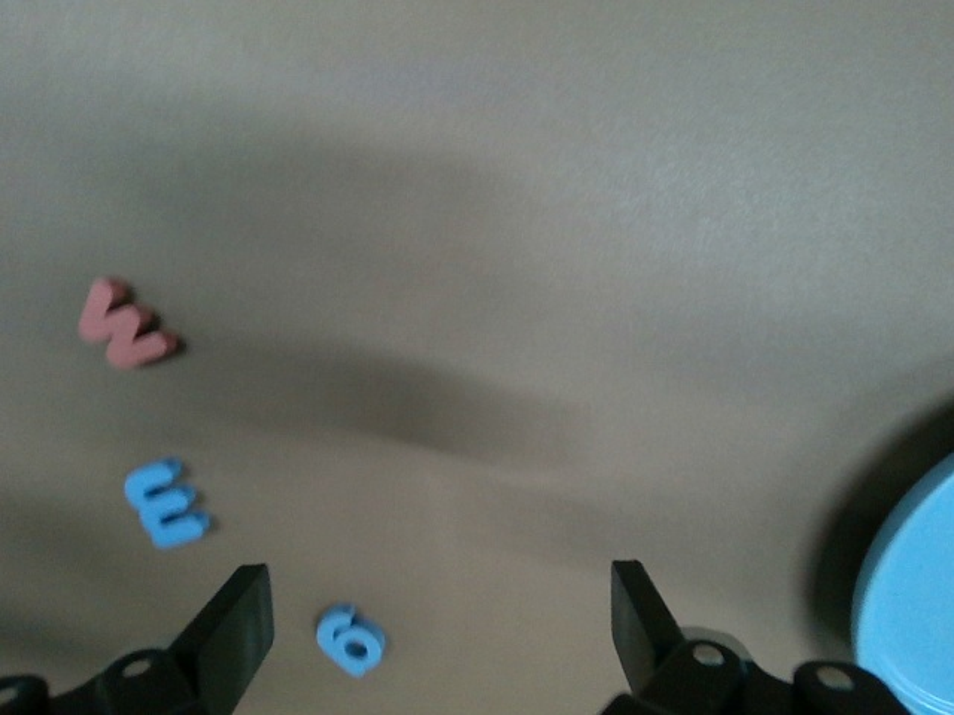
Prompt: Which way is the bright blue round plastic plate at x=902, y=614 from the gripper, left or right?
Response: right

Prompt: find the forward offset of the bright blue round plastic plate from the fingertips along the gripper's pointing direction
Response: approximately 3 inches

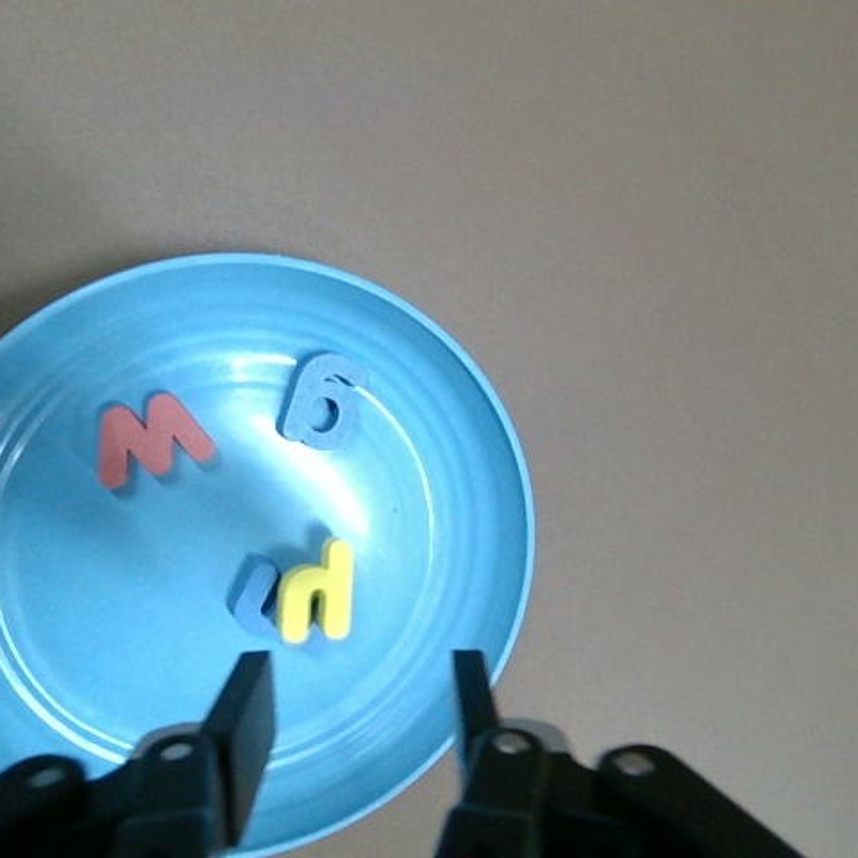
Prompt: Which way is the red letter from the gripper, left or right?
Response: left

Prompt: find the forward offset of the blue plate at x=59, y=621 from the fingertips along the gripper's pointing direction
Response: approximately 2 inches

